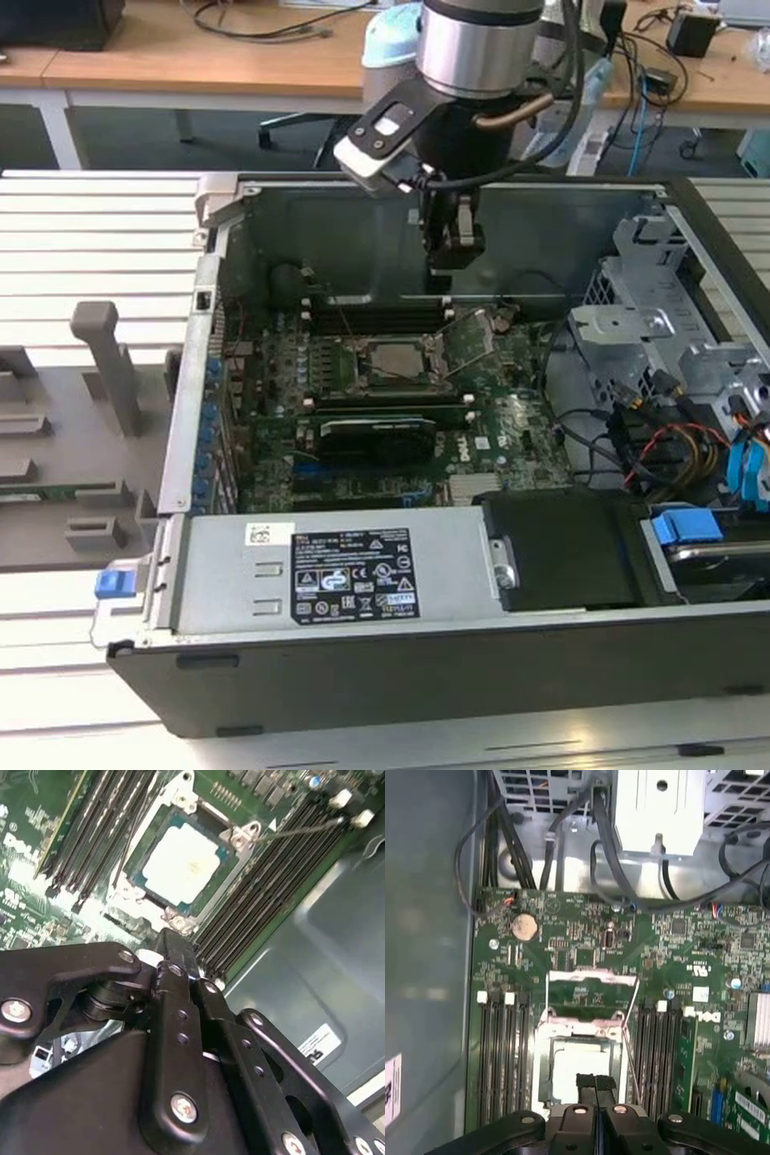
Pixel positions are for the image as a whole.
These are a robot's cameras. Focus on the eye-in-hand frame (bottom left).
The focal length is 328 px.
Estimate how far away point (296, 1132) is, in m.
0.070
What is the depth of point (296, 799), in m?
0.214
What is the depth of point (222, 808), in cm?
21.7
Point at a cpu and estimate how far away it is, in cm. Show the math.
Pixel: (182, 865)
Edge pixels: (158, 895), (202, 834)
Span in pixels = sqrt((202 - 158)^2 + (895 - 834)^2) = 75 px
Real span ≈ 5.1 cm
Distance = focal length * real span / span in pixels = 328 * 5.1 / 75 = 22.3 cm
